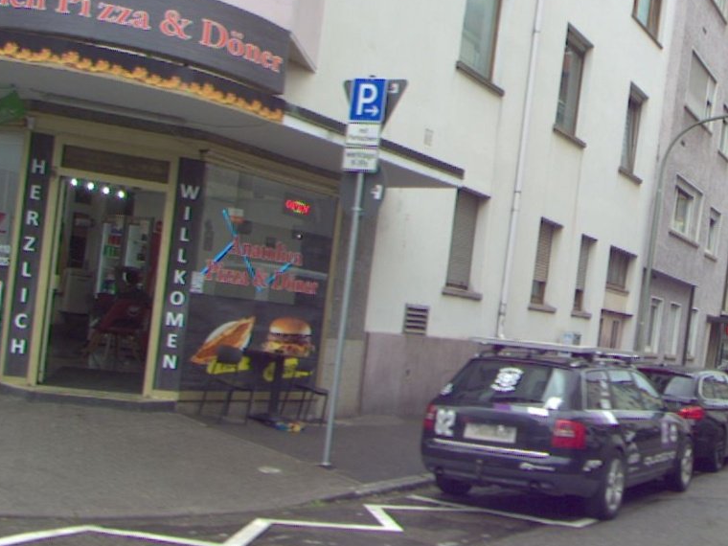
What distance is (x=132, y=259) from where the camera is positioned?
15989mm

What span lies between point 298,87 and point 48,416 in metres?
4.43

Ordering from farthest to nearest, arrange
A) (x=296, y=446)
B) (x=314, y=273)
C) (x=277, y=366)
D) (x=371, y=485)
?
(x=314, y=273) → (x=277, y=366) → (x=296, y=446) → (x=371, y=485)

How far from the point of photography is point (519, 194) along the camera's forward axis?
53.7 ft

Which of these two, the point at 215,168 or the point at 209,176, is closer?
the point at 215,168

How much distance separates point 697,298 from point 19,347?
72.3ft

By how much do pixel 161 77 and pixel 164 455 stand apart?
3179mm

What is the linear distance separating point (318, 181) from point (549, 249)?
7737 millimetres

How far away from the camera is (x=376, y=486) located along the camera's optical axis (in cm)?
904

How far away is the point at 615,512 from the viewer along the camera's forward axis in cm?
848

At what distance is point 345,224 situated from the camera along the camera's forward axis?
1241 cm

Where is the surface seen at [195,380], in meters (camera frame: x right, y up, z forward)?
(-1.74, -1.13, 10.69)

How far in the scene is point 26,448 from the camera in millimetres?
8520

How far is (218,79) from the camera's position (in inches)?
413

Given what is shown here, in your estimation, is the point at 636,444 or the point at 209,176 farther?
the point at 209,176

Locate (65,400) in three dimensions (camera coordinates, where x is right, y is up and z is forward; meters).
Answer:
(-2.88, -1.25, 10.14)

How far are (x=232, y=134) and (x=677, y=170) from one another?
16.0 meters

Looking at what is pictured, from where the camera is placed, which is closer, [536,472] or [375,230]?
[536,472]

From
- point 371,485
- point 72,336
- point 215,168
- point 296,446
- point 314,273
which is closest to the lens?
point 371,485

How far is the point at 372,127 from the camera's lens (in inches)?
374

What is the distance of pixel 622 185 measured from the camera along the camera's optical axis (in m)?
20.9

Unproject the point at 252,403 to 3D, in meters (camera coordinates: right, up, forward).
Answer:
(-1.22, -1.45, 11.24)

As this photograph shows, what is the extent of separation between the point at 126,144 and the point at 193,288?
1.56 metres
